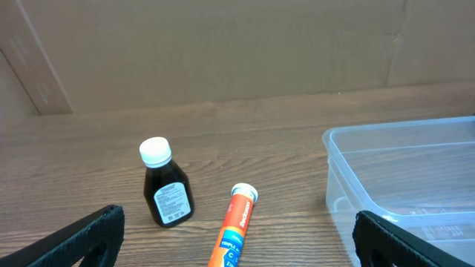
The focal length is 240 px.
Q1. The location of the orange tube at (230,242): how do I move the white cap at (156,151) there, using the camera's left/right, up/down and forward/back? Answer in mm.
A1. right 78 millimeters, down 90 millimeters, back 12 millimeters

Q2. Robot gripper question: is the dark bottle within 390 millimeters of the fingertips in a straight line? True or false?
A2. true

